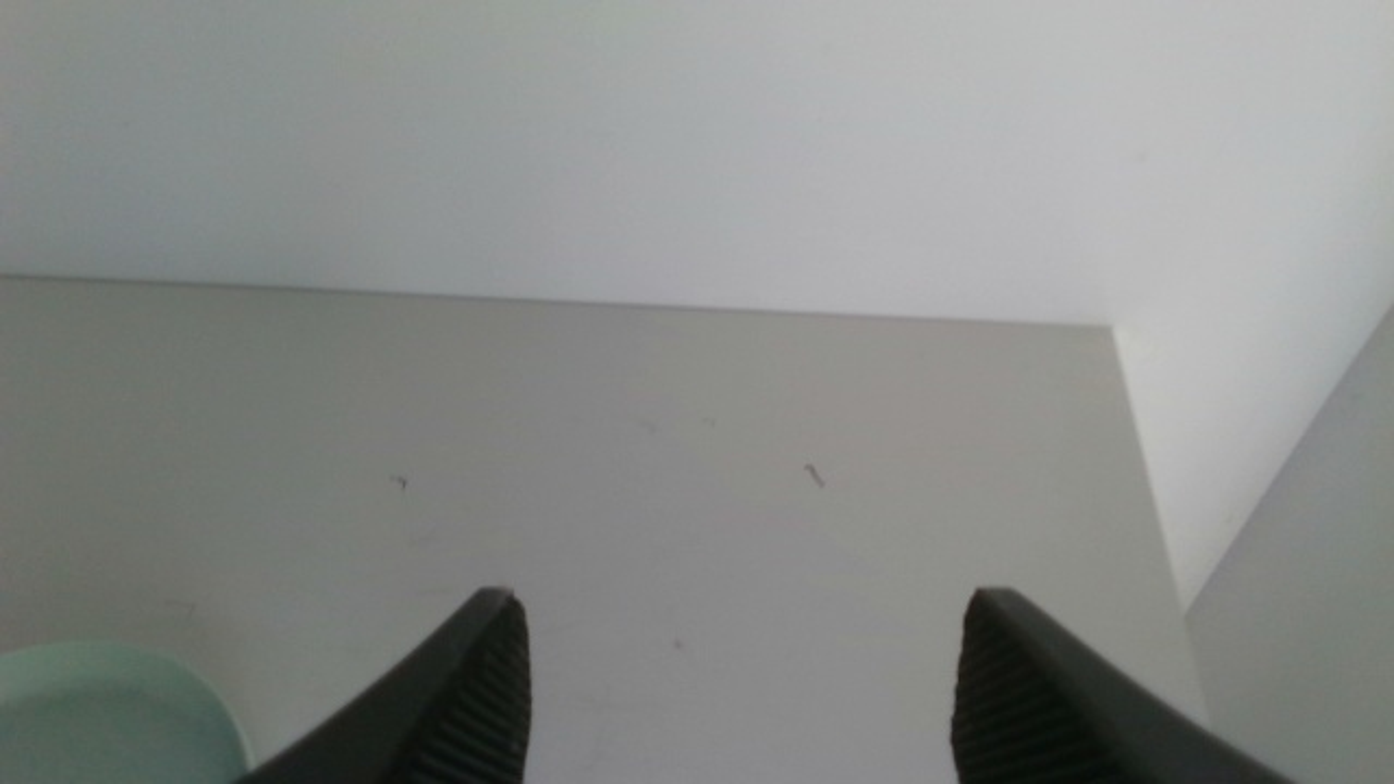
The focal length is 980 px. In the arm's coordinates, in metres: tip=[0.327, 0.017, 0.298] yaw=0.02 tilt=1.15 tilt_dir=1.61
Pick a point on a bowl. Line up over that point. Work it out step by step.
Bowl: at (99, 708)
Where the gripper would land: below the image
Offset right in the image: about -0.275 m
Offset up in the image: about 0.142 m
Image right, in the arm's axes = (cos(yaw), sin(yaw)) = (cos(0.02), sin(0.02)) = (1.000, 0.020)
Image up, in the arm's axes = (-sin(yaw), cos(yaw)) = (-0.020, 1.000)
Move = offset right * image right + offset up * image up = -0.275 * (1.000, 0.020) + 0.142 * (-0.020, 1.000) = (-0.278, 0.136) m
Goal = tip + move = (0.327, 0.017) + (-0.278, 0.136) = (0.049, 0.153) m
Length of the move = sqrt((-0.278)^2 + 0.136^2) = 0.309 m
Lined up before the move (within 0.02 m)? 0.309 >= 0.02, so no
